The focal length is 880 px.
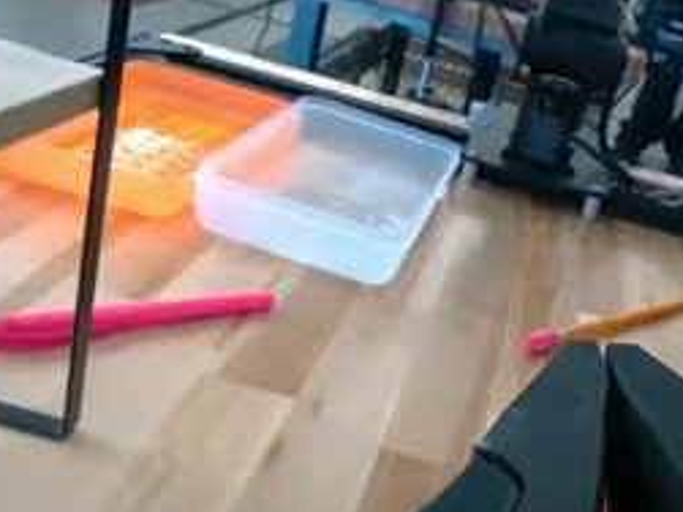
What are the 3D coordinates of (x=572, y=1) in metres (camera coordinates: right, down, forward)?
(0.179, -0.199, 0.663)

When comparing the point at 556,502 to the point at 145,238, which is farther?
the point at 145,238

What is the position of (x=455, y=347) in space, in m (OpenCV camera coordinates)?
(0.064, 0.050, 0.488)

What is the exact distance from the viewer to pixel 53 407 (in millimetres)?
395

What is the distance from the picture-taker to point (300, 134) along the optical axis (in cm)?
73.0

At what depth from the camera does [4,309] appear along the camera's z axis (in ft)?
1.483

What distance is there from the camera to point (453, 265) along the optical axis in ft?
1.915

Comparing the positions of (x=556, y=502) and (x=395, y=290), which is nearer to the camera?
(x=556, y=502)

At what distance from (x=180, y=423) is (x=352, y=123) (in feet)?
1.261

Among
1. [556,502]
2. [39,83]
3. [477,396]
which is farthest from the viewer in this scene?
[477,396]

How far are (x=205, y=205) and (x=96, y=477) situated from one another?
219 mm

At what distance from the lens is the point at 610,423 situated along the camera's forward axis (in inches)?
3.24

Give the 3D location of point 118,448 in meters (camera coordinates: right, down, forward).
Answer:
(-0.085, 0.076, 0.377)

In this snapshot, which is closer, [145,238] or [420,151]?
[145,238]

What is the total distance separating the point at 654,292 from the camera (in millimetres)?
602

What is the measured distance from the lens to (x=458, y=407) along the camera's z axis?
1.431 ft

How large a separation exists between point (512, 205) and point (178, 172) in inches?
10.30

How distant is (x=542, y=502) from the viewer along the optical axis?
0.064 metres

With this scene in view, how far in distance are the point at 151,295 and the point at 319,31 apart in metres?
1.584

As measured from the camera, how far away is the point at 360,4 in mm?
1908

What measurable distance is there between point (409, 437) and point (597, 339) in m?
0.174

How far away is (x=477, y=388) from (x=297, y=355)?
0.302ft

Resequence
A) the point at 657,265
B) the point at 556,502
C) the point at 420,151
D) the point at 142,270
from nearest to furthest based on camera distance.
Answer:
the point at 556,502 → the point at 142,270 → the point at 657,265 → the point at 420,151
